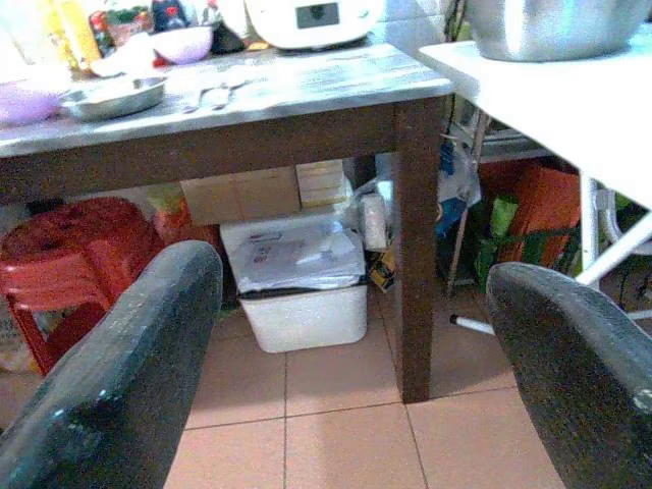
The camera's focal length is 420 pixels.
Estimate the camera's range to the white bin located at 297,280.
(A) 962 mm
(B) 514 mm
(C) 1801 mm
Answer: A
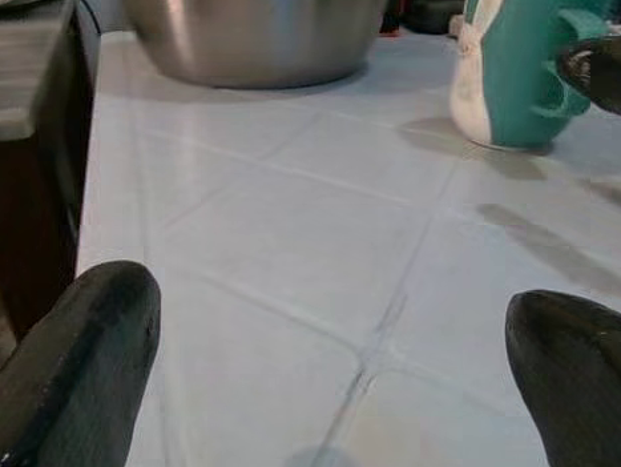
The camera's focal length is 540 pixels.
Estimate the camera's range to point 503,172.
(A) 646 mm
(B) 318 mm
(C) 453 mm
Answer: B
